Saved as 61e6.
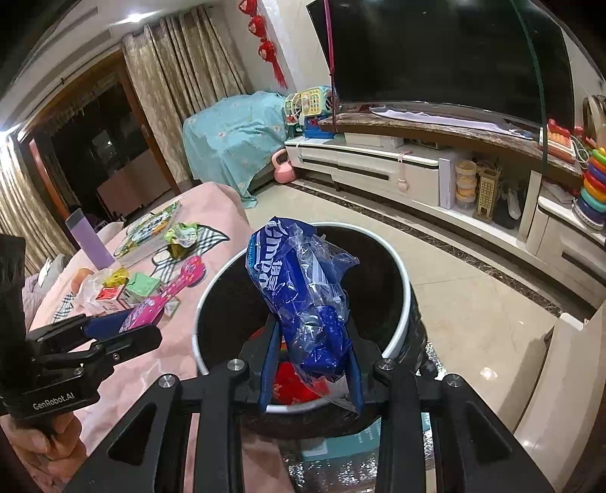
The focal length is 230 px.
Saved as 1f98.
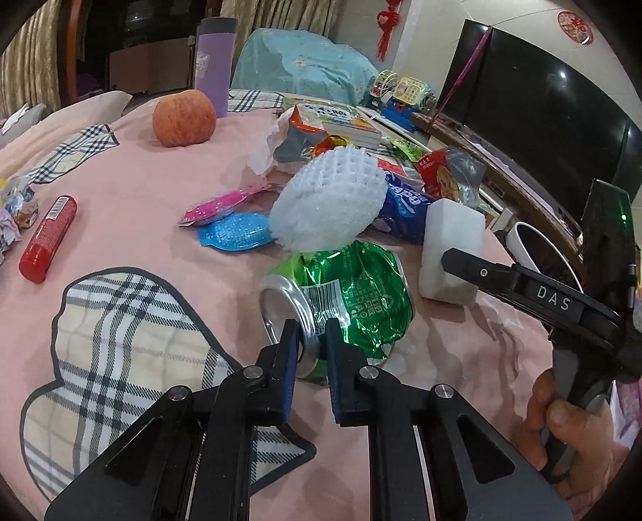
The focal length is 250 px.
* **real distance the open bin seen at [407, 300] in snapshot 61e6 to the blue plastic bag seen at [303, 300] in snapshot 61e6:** 91 mm.
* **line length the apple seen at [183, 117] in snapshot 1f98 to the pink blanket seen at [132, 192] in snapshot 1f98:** 128 mm.
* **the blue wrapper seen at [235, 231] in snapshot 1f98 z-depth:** 172 mm.
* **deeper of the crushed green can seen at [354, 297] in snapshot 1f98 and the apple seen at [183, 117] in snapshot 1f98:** The apple.
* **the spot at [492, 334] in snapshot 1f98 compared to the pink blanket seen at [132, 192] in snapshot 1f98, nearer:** The spot at [492, 334] in snapshot 1f98.
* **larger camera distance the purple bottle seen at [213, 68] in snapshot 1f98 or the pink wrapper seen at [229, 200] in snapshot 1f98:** The purple bottle.
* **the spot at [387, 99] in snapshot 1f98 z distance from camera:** 1330 mm.
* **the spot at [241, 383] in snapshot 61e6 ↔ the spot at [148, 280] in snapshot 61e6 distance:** 280 mm.
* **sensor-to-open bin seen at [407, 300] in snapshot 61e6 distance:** 156 mm.
